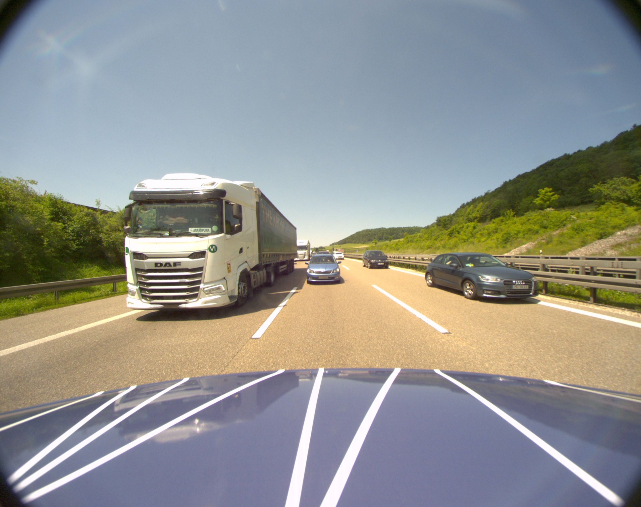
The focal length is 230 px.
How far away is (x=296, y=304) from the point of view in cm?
732

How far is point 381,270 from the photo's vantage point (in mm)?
18636

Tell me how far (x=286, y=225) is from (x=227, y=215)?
370 inches

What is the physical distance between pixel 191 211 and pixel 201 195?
0.43m

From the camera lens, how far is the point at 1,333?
515cm

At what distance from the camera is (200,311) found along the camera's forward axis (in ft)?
17.0

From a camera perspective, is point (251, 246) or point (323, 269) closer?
point (251, 246)

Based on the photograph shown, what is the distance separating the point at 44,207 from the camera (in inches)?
457

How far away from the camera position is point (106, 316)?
21.2 ft

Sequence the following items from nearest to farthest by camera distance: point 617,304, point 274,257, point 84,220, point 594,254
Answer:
point 617,304
point 274,257
point 84,220
point 594,254

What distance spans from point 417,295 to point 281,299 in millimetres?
4979

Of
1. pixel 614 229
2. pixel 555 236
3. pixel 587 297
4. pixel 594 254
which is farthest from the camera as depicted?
pixel 555 236

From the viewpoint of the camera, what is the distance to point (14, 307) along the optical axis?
285 inches

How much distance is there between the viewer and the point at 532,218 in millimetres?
40622

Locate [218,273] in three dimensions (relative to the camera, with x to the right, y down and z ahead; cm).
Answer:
(-245, 41, 536)

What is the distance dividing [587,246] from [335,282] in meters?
35.4

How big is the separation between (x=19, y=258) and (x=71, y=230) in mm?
3989

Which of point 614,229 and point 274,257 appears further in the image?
point 614,229

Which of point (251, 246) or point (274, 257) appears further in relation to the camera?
point (274, 257)

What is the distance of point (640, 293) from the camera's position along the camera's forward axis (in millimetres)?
5004

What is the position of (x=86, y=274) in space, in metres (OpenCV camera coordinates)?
(-12.12, 0.97, 11.60)

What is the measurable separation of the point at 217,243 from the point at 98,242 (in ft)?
42.8

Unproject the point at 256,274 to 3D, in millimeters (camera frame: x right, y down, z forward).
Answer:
(-2493, 710, 8581)
